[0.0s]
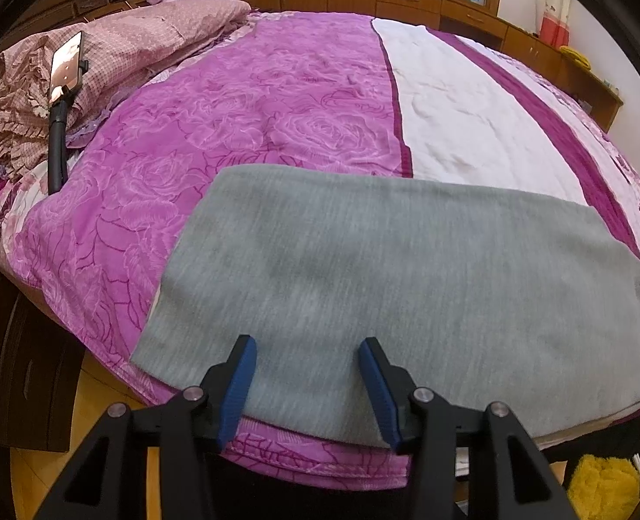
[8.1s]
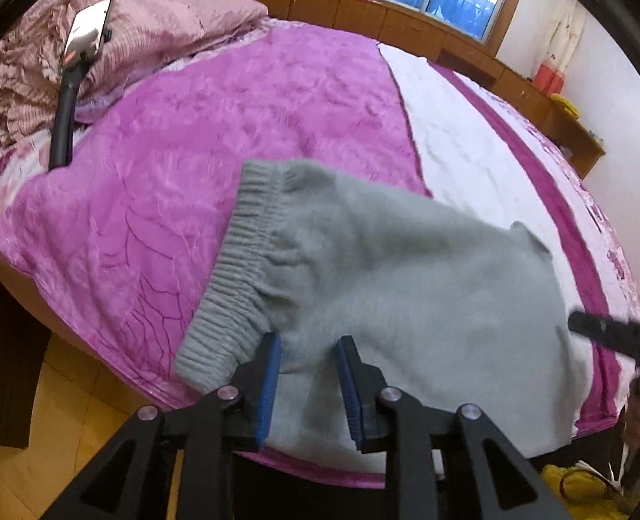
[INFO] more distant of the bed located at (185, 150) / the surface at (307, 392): the bed located at (185, 150)
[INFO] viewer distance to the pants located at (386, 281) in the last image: 144 millimetres
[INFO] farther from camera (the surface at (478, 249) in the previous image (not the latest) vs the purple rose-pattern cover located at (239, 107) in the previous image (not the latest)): the purple rose-pattern cover located at (239, 107) in the previous image (not the latest)
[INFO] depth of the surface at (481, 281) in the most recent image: 171 millimetres
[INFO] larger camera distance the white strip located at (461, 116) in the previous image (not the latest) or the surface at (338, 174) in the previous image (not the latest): the white strip located at (461, 116) in the previous image (not the latest)
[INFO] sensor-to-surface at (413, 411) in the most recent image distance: 65 millimetres
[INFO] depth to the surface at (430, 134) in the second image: 352 millimetres
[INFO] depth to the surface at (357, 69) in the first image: 346 millimetres
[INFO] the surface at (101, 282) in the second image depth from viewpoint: 111 millimetres
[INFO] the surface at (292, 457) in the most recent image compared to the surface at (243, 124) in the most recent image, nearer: the surface at (292, 457) in the most recent image
